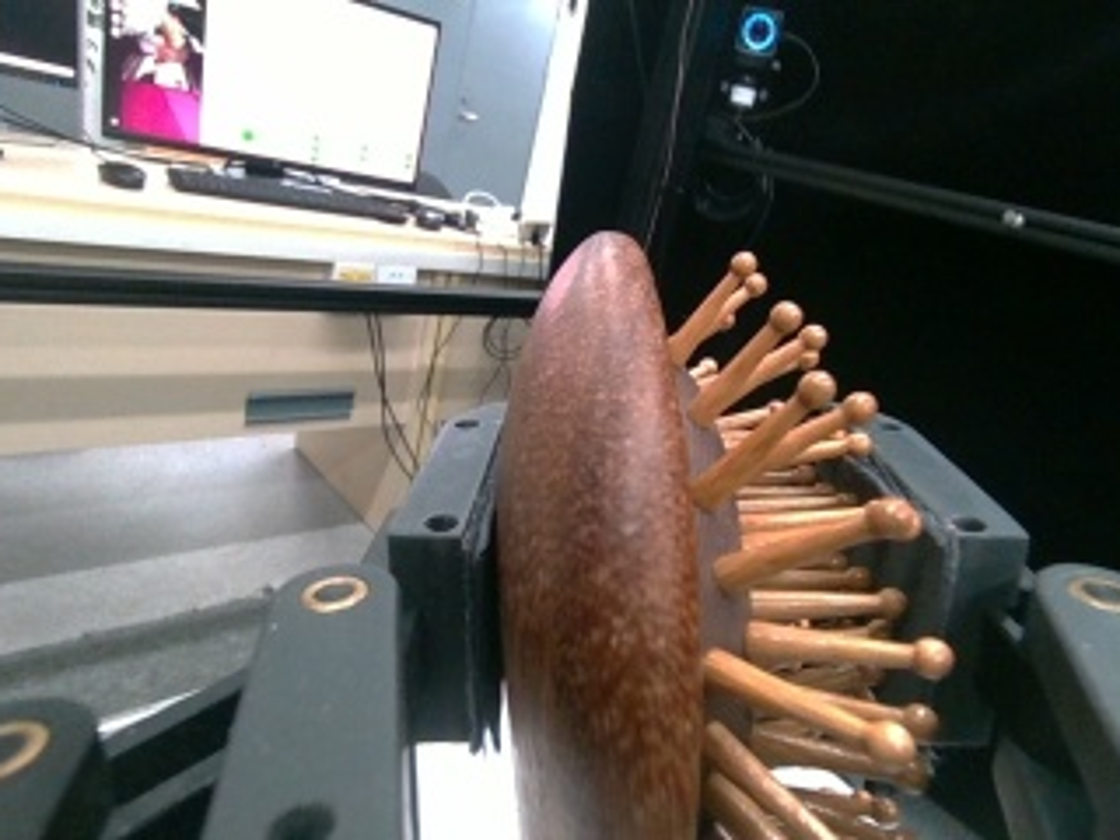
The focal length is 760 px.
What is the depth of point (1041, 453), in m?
1.078
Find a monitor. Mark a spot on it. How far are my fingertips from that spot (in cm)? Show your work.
Where the fingertips would meet: at (657, 470), depth ≈ 11.4 cm
Monitor: at (278, 85), depth ≈ 148.9 cm
Ahead = object depth - fingertip depth = 148.9 - 11.4 = 137.5 cm
Right of the fingertips ≈ -63.0 cm
Down from the fingertips ≈ -66.7 cm
Distance = √(ahead² + right² + down²) = √(137.5² + (-63.0)² + (-66.7)²) = 165.3 cm
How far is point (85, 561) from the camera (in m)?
1.455
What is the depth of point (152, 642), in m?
1.310
